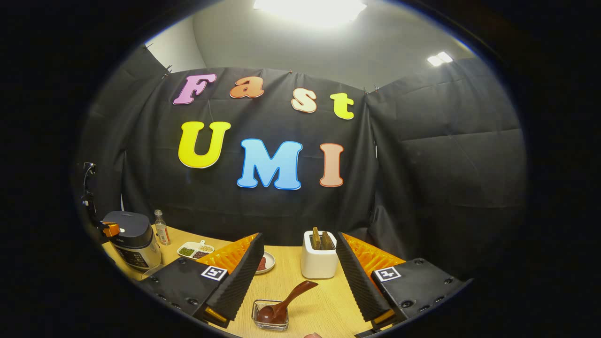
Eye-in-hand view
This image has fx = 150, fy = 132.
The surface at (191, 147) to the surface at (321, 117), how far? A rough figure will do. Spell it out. Ninety centimetres
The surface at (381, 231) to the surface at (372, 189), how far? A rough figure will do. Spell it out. Thirty-four centimetres
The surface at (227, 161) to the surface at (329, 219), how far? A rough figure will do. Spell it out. Seventy-seven centimetres
